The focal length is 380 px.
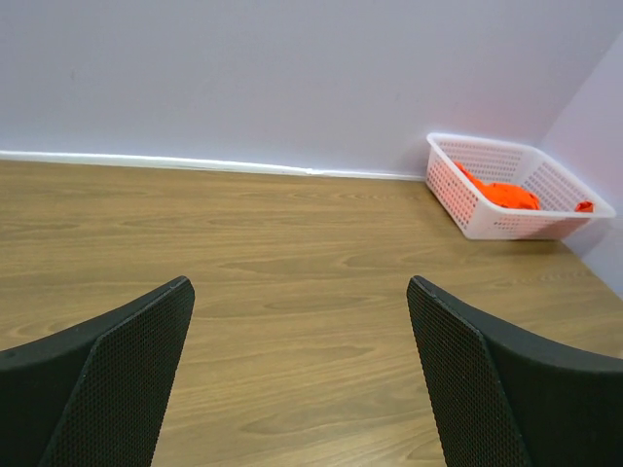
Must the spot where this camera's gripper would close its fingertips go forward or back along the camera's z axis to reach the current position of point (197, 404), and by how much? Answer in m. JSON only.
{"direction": "forward", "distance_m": 0.237}

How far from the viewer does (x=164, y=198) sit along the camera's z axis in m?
0.60

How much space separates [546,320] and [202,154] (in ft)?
2.16

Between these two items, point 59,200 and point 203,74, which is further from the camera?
point 203,74

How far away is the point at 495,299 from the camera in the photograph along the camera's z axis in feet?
2.06

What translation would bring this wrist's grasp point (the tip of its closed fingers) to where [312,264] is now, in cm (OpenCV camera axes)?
(0.5, 2.1, 42.9)

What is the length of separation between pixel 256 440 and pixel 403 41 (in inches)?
25.42

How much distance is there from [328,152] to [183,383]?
1.722ft

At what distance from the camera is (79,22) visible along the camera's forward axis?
1.689ft

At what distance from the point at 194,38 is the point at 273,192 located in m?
0.27

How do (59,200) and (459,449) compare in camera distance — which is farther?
(59,200)

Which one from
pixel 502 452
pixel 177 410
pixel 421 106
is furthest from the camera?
pixel 421 106

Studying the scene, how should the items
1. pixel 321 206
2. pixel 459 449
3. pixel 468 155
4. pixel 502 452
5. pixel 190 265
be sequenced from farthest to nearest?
pixel 468 155 → pixel 321 206 → pixel 190 265 → pixel 459 449 → pixel 502 452

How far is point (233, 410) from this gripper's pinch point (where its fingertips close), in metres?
0.30

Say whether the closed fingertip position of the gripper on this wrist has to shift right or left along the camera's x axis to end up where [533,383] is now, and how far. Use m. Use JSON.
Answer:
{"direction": "right", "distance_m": 0.044}

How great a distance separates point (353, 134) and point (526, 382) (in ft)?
2.40

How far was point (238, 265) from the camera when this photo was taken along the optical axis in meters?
0.54

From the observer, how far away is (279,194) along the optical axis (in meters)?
0.69

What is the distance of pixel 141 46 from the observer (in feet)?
1.82

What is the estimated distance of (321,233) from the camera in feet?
2.09

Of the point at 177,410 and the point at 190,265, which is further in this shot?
the point at 190,265

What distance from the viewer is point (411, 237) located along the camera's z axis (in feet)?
2.27

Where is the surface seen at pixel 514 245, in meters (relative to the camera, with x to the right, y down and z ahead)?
(0.405, 0.015, 0.766)

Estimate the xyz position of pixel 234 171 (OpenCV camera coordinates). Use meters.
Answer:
(-0.148, -0.123, 0.704)

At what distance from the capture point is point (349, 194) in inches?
29.37

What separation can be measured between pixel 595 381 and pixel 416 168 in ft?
2.82

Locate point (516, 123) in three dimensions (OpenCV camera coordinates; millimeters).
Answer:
(460, -261, 858)
